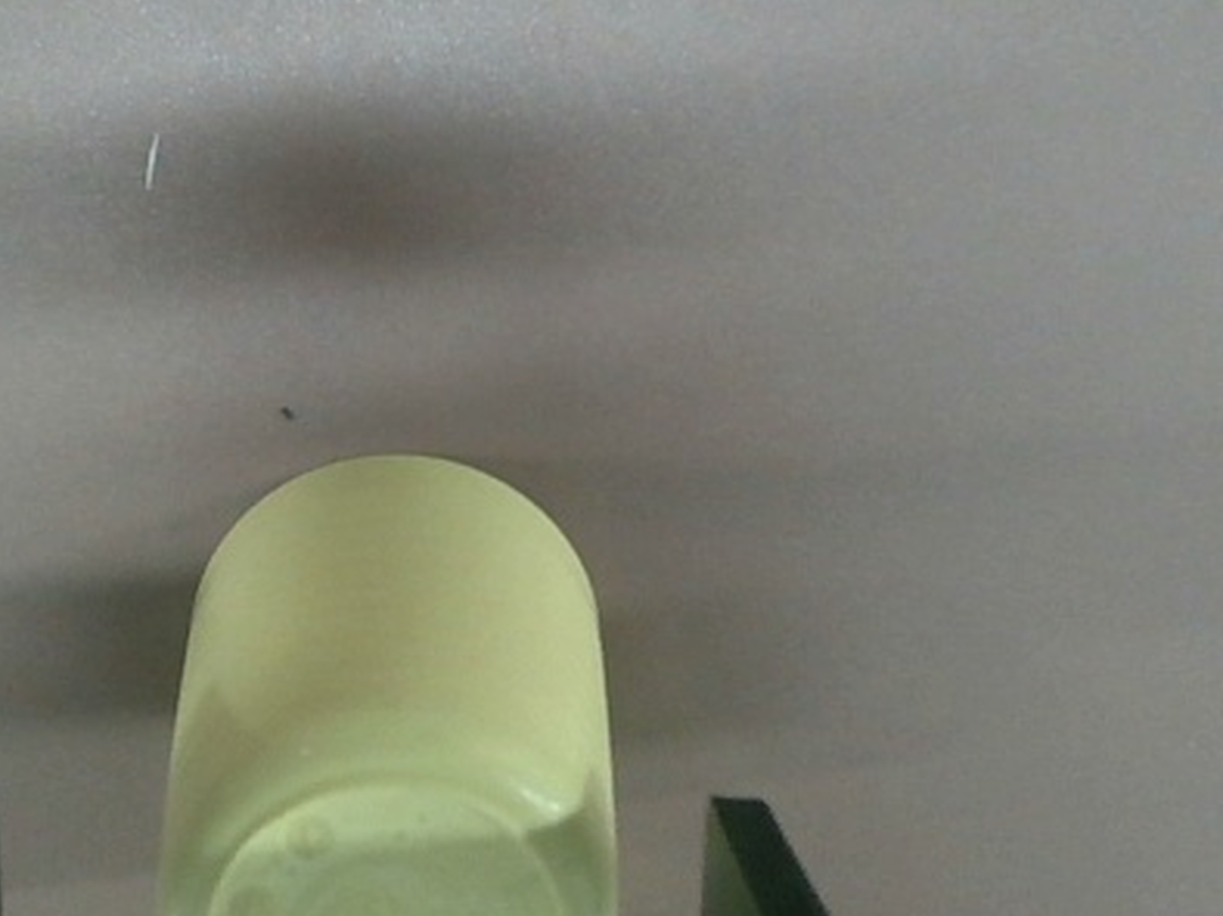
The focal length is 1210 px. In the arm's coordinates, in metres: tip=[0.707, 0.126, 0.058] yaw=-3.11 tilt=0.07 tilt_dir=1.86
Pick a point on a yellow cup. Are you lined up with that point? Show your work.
Yellow cup: pixel (389, 793)
Going straight down, the gripper lands at: (363, 824)
Error right in the picture ≈ 0.005 m
Error up in the picture ≈ 0.018 m
Picture right, in the arm's axes = (cos(yaw), sin(yaw)) = (cos(-3.11), sin(-3.11)) = (-1.000, -0.032)
Picture up, in the arm's axes = (-sin(yaw), cos(yaw)) = (0.032, -1.000)
Move = error right × picture right + error up × picture up = 0.005 × (-1.000, -0.032) + 0.018 × (0.032, -1.000) = (-0.004, -0.018) m
Target = tip + move = (0.707, 0.126) + (-0.004, -0.018) = (0.703, 0.108) m
Distance to move = √((-0.004)² + (-0.018)²) = 0.018 m
Lined up (within 0.02 m)? 0.018 < 0.02, so yes
